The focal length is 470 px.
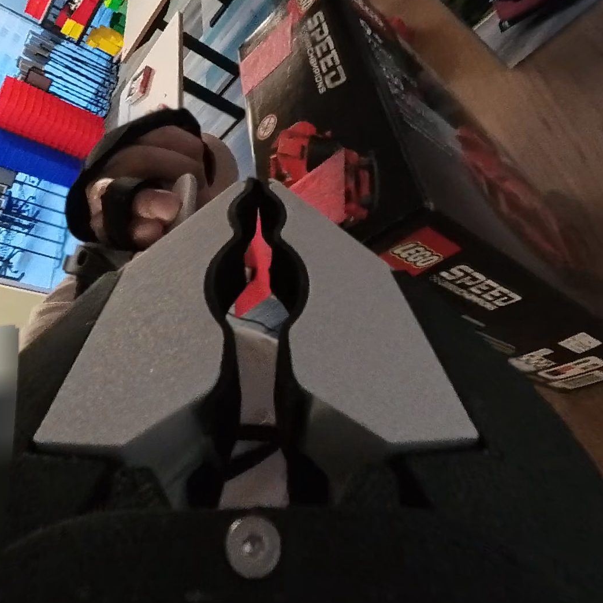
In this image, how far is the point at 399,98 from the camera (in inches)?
6.03

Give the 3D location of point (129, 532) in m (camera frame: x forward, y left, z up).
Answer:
(0.055, 0.019, -0.025)

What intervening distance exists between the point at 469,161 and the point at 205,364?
0.484ft

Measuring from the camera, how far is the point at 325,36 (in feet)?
0.53

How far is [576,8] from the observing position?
1.160 feet

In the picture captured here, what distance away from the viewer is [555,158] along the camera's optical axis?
0.36 m

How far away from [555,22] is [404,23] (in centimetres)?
18.8

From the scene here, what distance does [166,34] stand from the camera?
2490 millimetres

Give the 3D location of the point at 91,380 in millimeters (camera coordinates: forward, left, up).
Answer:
(74, 33, -12)

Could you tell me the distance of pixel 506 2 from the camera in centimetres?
33.8

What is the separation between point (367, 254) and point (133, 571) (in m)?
0.07

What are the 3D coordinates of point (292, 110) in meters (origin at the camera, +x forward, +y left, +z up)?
(0.167, 0.004, 0.074)

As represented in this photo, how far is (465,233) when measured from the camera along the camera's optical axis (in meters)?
0.14

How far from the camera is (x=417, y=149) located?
0.14m

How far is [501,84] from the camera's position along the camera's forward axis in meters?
0.40
